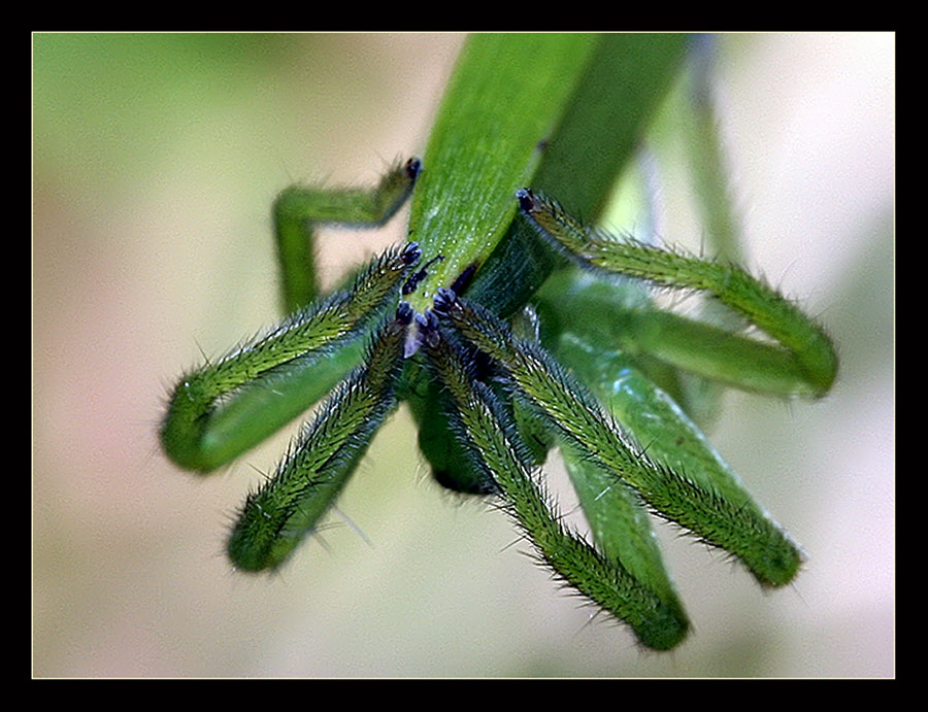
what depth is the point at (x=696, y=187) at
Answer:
6.1 cm from the camera.
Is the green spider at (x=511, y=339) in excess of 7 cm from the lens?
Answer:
no
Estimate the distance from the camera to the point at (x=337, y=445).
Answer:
Approximately 4.2 cm.
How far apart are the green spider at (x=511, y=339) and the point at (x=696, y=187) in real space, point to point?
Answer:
The distance is about 2.2 cm.
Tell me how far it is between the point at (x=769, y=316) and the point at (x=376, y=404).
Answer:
Best guess: 1.3 cm.
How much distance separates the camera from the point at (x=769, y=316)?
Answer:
Estimated at 4.7 cm.
